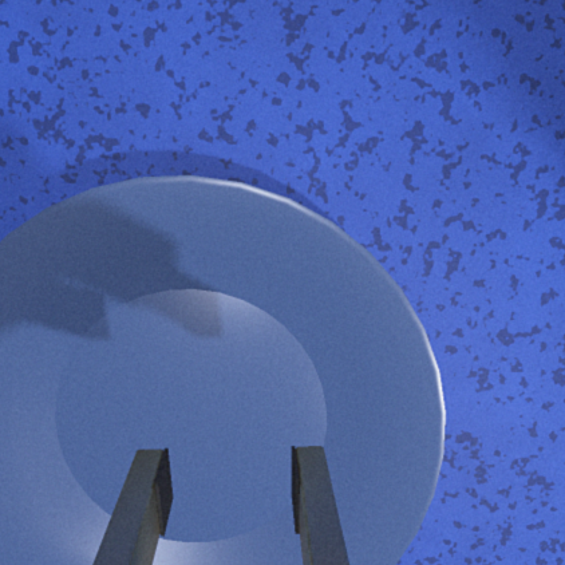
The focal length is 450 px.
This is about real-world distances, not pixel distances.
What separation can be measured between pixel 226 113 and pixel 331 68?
47mm

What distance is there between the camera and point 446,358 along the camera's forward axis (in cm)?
21.7

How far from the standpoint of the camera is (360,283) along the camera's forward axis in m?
0.189

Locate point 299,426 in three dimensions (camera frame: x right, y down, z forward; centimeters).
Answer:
(0.8, 6.9, 21.4)

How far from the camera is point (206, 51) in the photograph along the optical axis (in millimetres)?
190

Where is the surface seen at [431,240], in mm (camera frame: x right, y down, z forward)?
(67, -19, 208)

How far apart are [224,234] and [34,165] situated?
0.090m

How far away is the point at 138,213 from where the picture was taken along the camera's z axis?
0.180 metres

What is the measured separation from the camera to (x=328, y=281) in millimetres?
193

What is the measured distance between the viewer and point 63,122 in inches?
7.51

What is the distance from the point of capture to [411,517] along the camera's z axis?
8.04 inches

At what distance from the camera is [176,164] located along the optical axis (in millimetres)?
196
